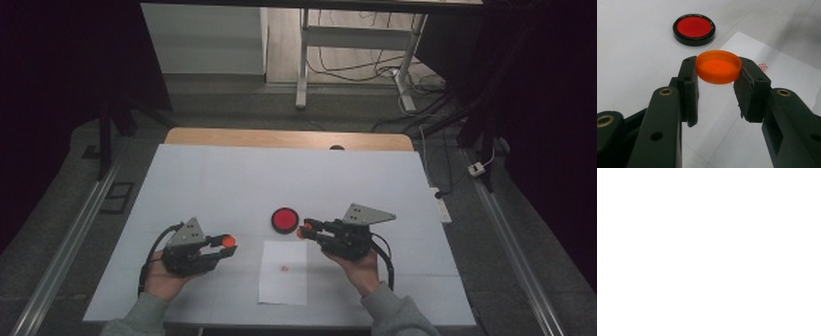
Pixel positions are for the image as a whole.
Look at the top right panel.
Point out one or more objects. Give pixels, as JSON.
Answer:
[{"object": "orange cap", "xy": [717, 66]}]

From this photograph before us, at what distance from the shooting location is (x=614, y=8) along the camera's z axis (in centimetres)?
27.6

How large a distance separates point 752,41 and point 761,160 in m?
0.178

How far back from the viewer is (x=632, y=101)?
0.174 meters

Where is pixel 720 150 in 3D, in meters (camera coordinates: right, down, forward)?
(0.011, 0.066, 0.151)

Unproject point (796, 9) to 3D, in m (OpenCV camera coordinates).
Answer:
(0.183, -0.157, 0.320)

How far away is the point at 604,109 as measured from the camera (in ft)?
0.541

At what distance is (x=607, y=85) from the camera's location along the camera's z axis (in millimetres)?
183

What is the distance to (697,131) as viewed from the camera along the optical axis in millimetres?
160

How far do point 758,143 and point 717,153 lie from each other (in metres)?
0.045

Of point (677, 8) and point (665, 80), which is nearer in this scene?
point (665, 80)

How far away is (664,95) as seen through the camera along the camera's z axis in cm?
7.4

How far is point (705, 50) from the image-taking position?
23.1 centimetres

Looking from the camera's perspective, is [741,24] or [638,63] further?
[741,24]

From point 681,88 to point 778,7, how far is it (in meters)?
0.331

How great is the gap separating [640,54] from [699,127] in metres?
0.135

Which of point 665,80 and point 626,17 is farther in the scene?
point 626,17

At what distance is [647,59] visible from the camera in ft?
0.692
